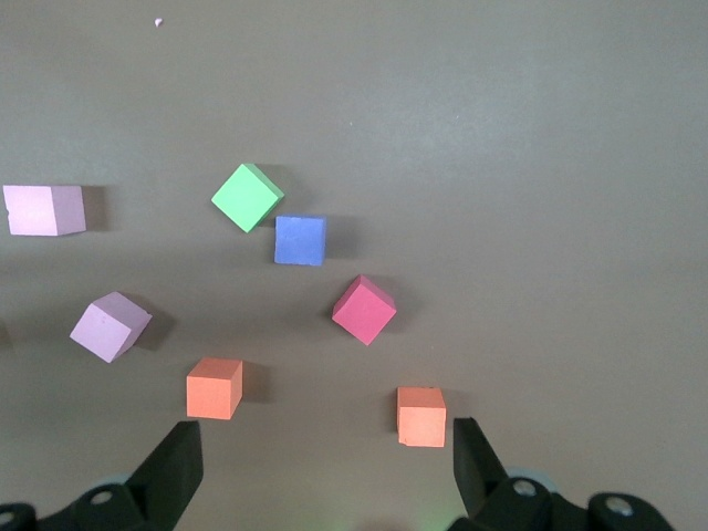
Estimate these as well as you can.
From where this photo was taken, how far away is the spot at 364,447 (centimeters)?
64.8 centimeters
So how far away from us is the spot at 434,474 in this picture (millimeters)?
654 millimeters
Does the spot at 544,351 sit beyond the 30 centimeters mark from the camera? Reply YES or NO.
YES
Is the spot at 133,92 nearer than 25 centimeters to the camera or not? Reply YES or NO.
NO
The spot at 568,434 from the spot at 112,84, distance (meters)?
0.802 meters
